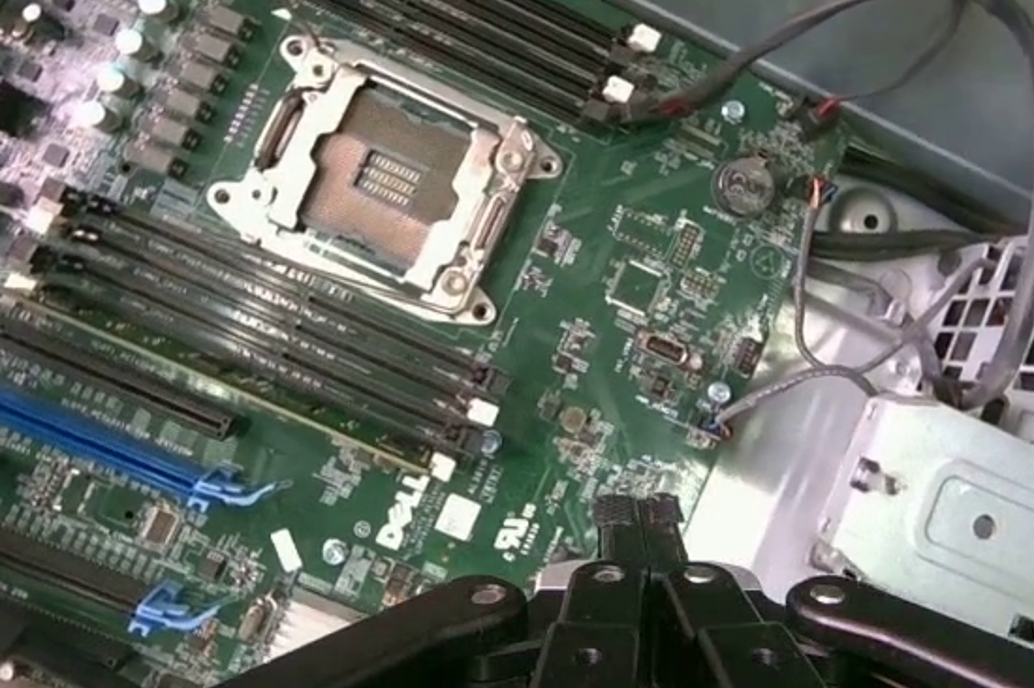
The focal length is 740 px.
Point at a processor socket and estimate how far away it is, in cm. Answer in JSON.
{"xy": [382, 183], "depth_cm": 25.1}
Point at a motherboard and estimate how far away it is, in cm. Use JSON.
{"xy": [361, 301], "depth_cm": 24.9}
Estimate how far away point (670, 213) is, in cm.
26.4
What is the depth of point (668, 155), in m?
0.265
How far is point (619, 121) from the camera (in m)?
0.253
